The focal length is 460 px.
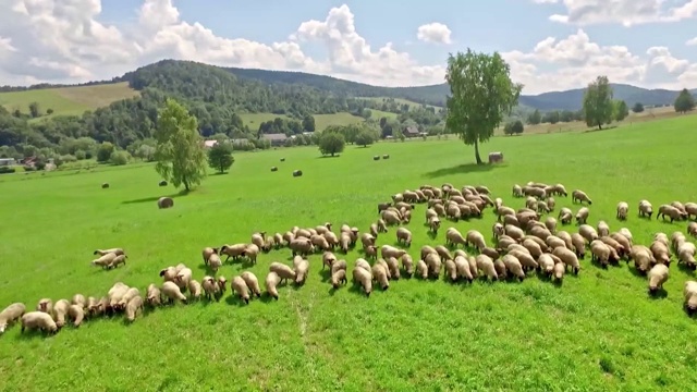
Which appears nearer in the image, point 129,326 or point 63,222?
point 129,326

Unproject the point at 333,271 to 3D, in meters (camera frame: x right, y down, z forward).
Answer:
(-0.64, 3.29, 19.84)

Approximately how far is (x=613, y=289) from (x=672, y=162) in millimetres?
31272

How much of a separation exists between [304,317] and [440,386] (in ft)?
19.6

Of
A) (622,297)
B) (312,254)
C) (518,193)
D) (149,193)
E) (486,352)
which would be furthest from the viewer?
(149,193)

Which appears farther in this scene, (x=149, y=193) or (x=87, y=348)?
(x=149, y=193)

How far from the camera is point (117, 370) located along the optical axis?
569 inches

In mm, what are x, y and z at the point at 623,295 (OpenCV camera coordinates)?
(9977, 3615, 16562)

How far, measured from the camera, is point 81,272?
24672 millimetres

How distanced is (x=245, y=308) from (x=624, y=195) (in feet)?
88.5

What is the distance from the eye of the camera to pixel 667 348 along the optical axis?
528 inches

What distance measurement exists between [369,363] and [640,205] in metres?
21.4

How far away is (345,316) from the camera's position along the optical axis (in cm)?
1642

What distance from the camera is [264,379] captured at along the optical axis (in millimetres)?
13422

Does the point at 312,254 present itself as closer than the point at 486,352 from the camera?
No

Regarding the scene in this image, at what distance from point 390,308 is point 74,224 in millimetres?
37322

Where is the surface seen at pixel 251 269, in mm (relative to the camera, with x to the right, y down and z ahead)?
(-4681, 3530, 21922)

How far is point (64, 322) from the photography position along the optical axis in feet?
58.6

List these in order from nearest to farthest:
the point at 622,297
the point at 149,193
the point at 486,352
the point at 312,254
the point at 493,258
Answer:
the point at 486,352, the point at 622,297, the point at 493,258, the point at 312,254, the point at 149,193

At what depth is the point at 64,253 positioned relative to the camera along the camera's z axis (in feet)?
98.8

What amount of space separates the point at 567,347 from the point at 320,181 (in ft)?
141

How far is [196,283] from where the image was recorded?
1936cm

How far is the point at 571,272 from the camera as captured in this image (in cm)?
1875
